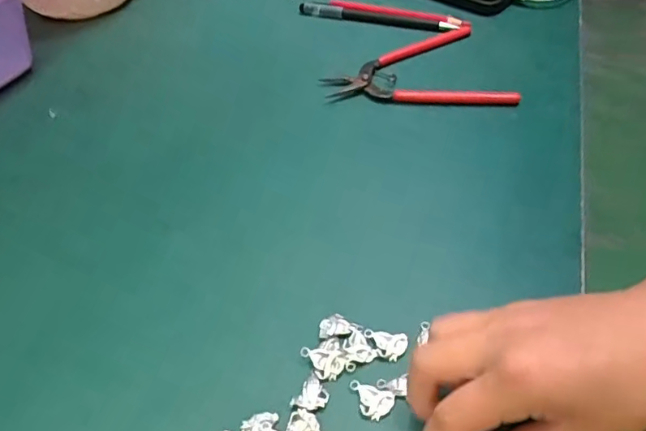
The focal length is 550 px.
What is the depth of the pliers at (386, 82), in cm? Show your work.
Opposite edges: (329, 96), (521, 98)
Physical span across the line of sight: about 16.2 cm
Span in pixels = sqrt((521 - 329)^2 + (98 - 96)^2) = 192 px
Distance = focal length * physical span / span in pixels = 550 * 16.2 / 192 = 46.4 cm
